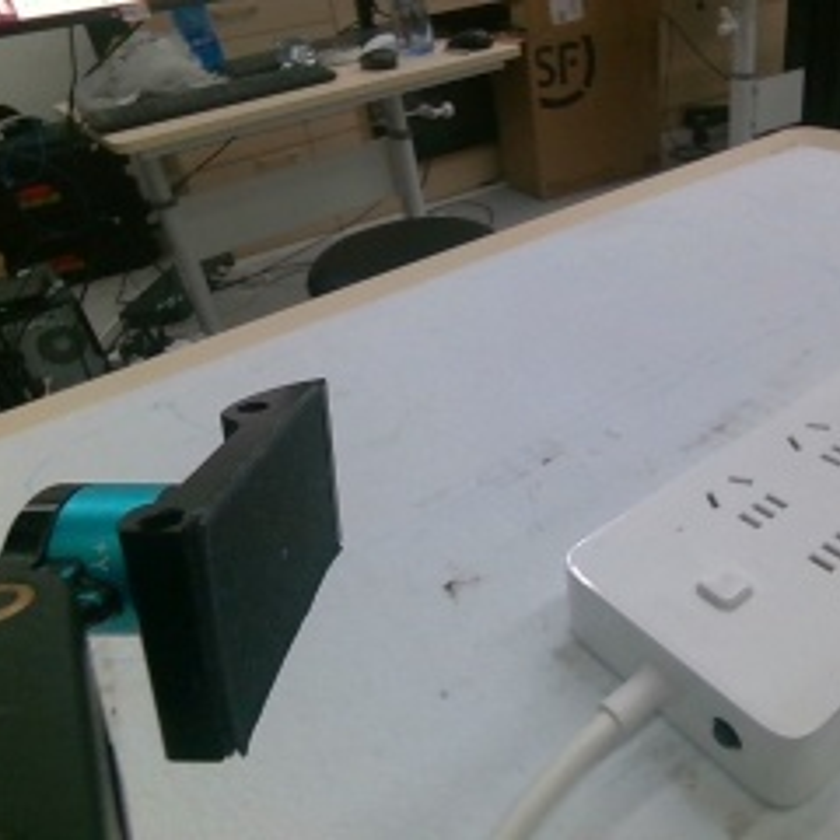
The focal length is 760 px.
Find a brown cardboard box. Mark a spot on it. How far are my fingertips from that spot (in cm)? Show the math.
Where the fingertips would meet: at (597, 470), depth ≈ 11.4 cm
Brown cardboard box: at (579, 92), depth ≈ 259.9 cm
Forward = object depth − fingertip depth = 259.9 − 11.4 = 248.5 cm
Right of the fingertips ≈ 14.9 cm
Down from the fingertips ≈ -112.9 cm
Distance = √(forward² + right² + down²) = √(248.5² + 14.9² + (-112.9)²) = 273.4 cm
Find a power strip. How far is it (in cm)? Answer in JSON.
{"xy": [729, 593], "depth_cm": 20.7}
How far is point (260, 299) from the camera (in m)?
2.146
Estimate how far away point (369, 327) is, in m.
0.446
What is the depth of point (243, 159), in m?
2.312
